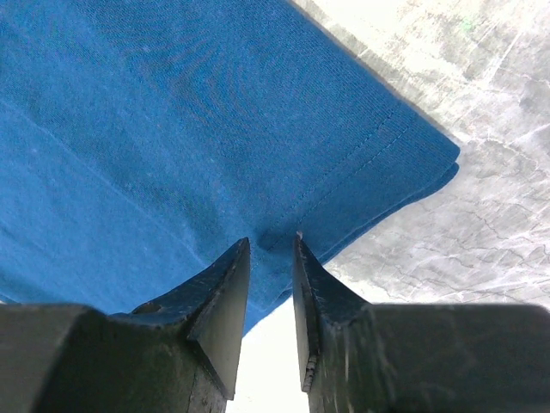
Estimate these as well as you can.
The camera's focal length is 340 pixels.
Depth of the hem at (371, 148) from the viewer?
124 millimeters
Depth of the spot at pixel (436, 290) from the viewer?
158 millimeters
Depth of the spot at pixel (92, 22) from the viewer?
124 millimeters
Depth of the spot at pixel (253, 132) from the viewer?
133 millimeters
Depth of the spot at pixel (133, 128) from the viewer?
147 millimeters
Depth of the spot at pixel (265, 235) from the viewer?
160 millimeters
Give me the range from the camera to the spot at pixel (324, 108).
121 millimeters
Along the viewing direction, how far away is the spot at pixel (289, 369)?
233 millimeters
